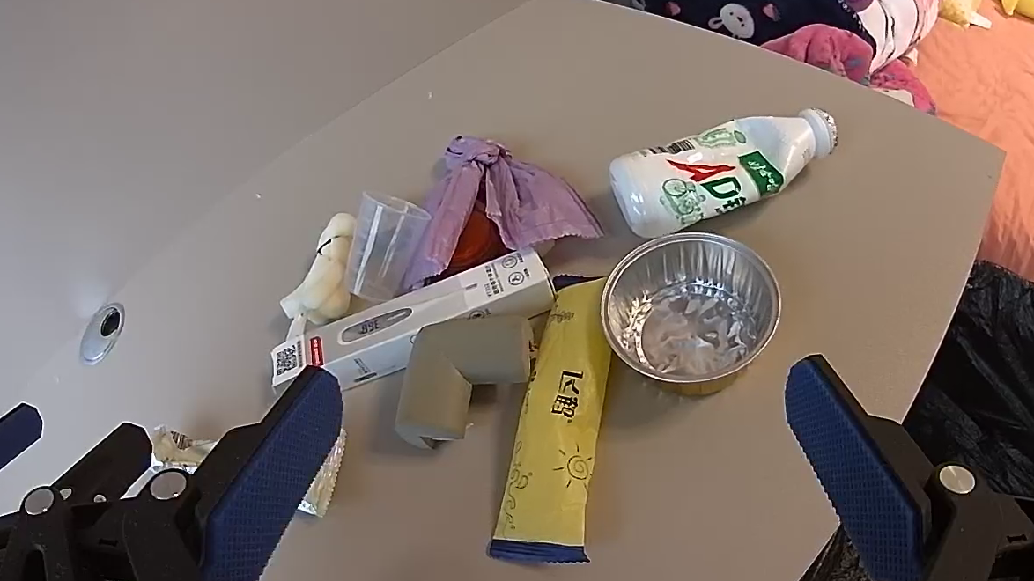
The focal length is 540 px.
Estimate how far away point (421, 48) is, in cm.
50.4
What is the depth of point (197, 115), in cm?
37.3
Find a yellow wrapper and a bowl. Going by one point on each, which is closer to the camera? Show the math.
Yellow wrapper: pixel (559, 422), depth ≈ 22.2 cm
Bowl: pixel (691, 307), depth ≈ 27.6 cm
Depths: 22.2 < 27.6
Answer: yellow wrapper
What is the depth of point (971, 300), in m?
0.352
